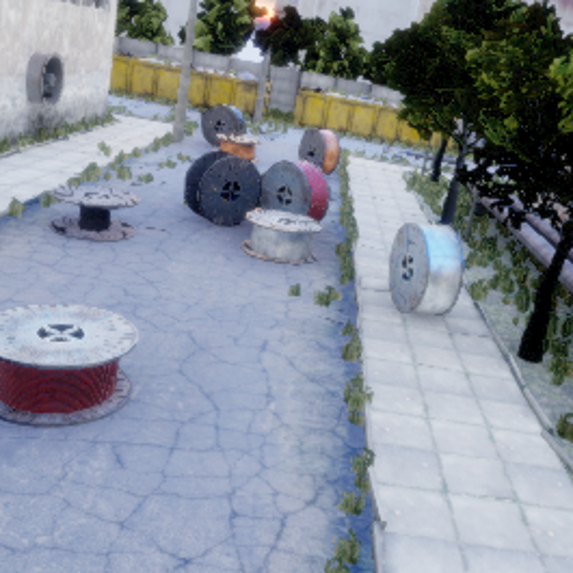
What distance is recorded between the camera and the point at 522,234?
68.3ft

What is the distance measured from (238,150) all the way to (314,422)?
22496 millimetres

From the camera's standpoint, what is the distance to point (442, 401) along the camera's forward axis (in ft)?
38.9

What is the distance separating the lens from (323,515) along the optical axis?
8.59 m

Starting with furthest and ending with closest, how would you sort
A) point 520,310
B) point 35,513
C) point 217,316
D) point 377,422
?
point 520,310, point 217,316, point 377,422, point 35,513

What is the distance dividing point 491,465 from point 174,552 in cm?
478

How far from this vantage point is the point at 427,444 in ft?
34.3

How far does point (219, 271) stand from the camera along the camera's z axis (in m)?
16.6

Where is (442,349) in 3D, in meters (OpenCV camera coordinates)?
(3.25, 1.24, 14.01)

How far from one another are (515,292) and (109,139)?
20.1 meters

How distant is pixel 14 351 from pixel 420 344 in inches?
305

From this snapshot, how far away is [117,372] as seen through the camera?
11172mm

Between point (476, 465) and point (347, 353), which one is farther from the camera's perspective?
point (347, 353)

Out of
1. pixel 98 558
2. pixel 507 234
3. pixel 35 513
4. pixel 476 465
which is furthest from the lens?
pixel 507 234

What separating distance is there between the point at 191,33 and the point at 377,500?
1093 inches

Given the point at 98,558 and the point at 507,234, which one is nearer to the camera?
the point at 98,558

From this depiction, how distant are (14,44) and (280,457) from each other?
21.1 meters

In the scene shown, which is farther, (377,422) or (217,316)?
(217,316)

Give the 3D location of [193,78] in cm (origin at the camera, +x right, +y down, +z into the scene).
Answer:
(-632, -1486, 4911)

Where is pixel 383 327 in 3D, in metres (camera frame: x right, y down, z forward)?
(2.15, 0.83, 14.71)

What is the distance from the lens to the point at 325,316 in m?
14.8

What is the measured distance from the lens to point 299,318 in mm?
14494

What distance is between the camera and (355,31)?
5612 cm
